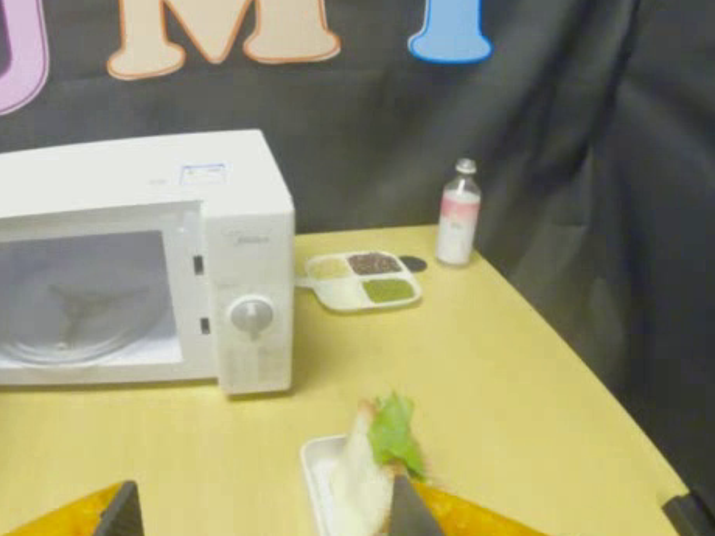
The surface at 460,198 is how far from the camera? 79.9 centimeters
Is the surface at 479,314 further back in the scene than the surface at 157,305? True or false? true
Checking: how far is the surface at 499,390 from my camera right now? 59.1 centimeters
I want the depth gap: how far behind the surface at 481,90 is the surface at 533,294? 32.0 centimeters
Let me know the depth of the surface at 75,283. 63.8 centimeters
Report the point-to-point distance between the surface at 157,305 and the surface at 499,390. 45.0 centimeters
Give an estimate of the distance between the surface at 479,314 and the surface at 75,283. 59.8 centimeters
